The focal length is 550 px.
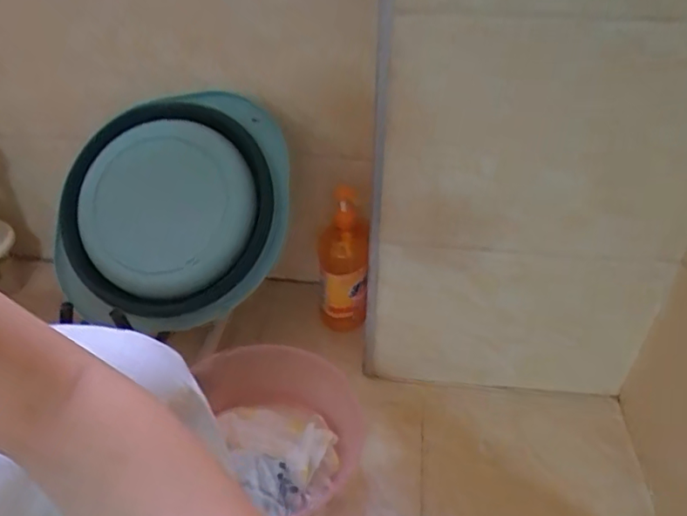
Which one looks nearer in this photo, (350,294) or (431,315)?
(431,315)

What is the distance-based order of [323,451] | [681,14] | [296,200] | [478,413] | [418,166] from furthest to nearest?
[296,200] → [478,413] → [323,451] → [418,166] → [681,14]

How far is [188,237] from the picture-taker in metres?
0.84

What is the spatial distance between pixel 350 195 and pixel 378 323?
0.20m

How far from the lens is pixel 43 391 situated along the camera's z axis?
27.9cm

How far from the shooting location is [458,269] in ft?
2.47

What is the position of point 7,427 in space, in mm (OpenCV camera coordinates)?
(-166, 84, 272)

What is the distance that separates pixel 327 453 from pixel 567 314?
399 mm

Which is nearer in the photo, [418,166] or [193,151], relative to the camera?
[418,166]

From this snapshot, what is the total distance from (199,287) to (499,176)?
0.46m

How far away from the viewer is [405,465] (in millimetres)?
799

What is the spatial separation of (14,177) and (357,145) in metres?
0.72

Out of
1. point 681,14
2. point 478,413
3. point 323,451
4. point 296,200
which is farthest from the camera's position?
point 296,200

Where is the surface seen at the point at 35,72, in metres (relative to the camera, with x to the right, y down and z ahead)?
(-0.544, -0.327, 0.971)

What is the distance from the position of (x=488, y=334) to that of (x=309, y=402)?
0.960 feet

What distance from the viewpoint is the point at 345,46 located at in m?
0.71

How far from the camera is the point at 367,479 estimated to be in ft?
2.52

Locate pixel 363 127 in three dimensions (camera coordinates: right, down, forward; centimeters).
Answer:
(3.0, -18.9, 79.8)

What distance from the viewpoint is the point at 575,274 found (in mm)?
754

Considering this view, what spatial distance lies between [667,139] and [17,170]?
1165 millimetres

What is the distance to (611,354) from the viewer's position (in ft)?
2.74

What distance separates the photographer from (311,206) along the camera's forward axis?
3.606ft

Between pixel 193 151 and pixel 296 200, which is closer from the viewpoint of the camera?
pixel 193 151
